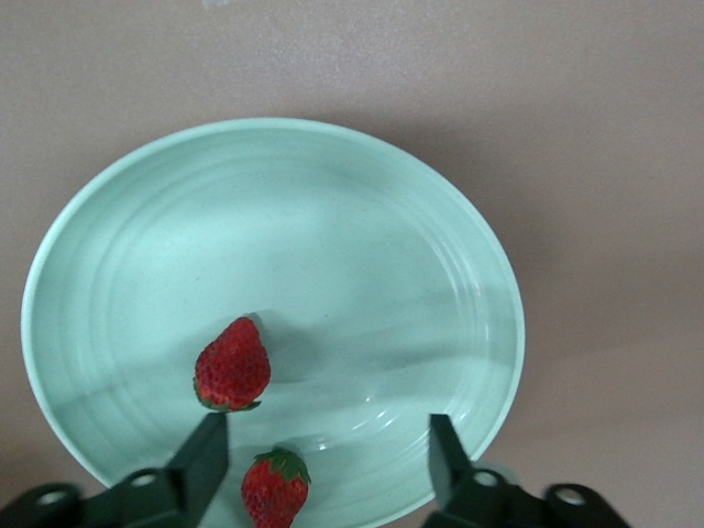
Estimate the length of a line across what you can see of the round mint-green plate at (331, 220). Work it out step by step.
Actual span ~ 19.1 cm
Edge pixels: (21, 323), (524, 323)
Apparent span = 524 - 21 = 503 px
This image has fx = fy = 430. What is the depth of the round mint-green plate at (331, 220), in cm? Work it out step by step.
Distance = focal length * actual span / apparent span = 430 * 19.1 / 503 = 16.3 cm
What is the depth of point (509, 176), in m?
0.18
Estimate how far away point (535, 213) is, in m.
0.18
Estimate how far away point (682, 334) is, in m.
0.21
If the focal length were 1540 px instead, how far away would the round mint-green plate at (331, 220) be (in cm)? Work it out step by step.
Distance = focal length * actual span / apparent span = 1540 * 19.1 / 503 = 58.5 cm
